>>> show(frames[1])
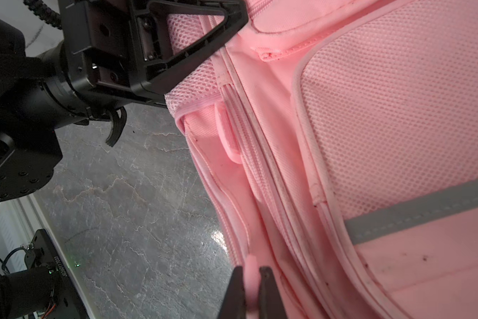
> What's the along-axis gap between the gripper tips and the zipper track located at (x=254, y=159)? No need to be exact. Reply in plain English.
The forward offset of the zipper track located at (x=254, y=159) from the gripper's fingertips along the gripper's axis is 7 centimetres.
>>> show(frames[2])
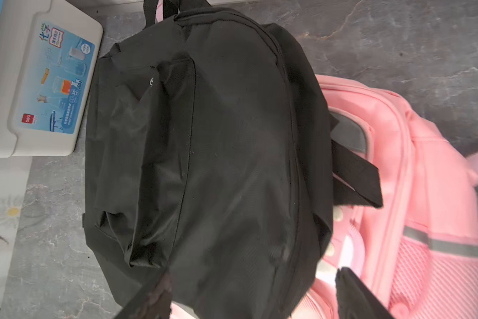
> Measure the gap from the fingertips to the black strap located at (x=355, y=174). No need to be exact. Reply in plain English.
Right now, the black strap located at (x=355, y=174) is 14 centimetres from the gripper tips.
